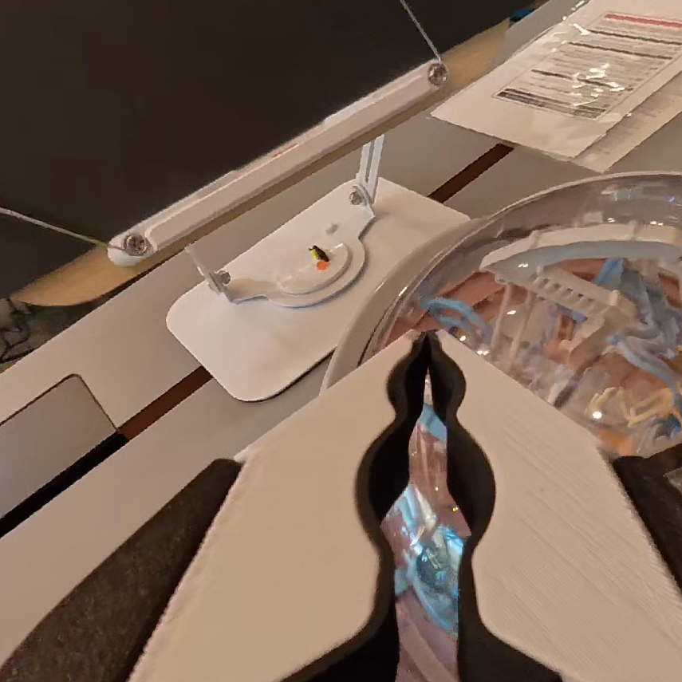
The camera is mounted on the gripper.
**Question:** What's the camera's distance to the white stand near [281, 299]? (Unit: cm) Number only.
**Answer:** 50.4

**Question:** I'd like the distance from the camera to the spot at pixel [490, 314]. (Unit: cm) Number only.
**Answer:** 19.9

**Question:** depth of the spot at pixel [282, 293]
(Unit: cm) Number only.
**Answer:** 50.7

**Question:** What's the range from the camera to the spot at pixel [141, 415]? (Unit: cm) Number only.
**Answer:** 48.6

**Question:** Could you estimate how far the spot at pixel [649, 17] is from the camera? (Unit: cm) Number only.
**Answer:** 63.3

